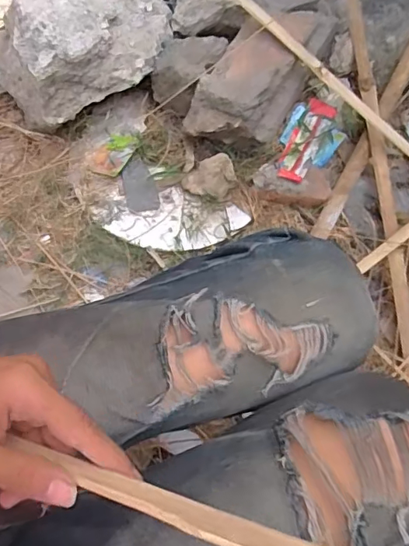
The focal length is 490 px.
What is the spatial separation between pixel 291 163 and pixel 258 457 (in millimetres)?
675

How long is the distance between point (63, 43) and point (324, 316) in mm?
639

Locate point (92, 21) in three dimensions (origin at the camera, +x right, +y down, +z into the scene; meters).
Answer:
(-0.197, -0.442, 0.789)

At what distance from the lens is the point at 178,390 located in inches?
15.21

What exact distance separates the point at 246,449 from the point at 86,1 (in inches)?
31.10

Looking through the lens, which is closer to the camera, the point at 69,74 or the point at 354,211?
the point at 69,74

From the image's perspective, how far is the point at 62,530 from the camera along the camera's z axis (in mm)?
402

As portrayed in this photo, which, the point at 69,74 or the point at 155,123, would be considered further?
the point at 155,123

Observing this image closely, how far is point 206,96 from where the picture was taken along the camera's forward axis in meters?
0.84

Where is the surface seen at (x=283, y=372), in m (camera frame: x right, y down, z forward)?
(0.052, 0.069, 0.388)

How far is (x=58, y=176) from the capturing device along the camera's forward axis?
88.9 centimetres

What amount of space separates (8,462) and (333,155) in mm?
860

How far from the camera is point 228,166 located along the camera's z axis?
91.4 cm

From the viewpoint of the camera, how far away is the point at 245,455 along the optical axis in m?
0.36

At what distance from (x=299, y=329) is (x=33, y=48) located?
0.66 meters

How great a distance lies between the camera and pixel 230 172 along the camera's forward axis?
36.01 inches

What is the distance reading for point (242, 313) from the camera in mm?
381

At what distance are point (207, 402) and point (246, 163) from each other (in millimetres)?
617

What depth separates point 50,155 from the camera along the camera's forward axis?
920 mm

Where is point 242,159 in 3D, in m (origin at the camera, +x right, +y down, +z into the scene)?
(0.061, -0.223, 0.936)
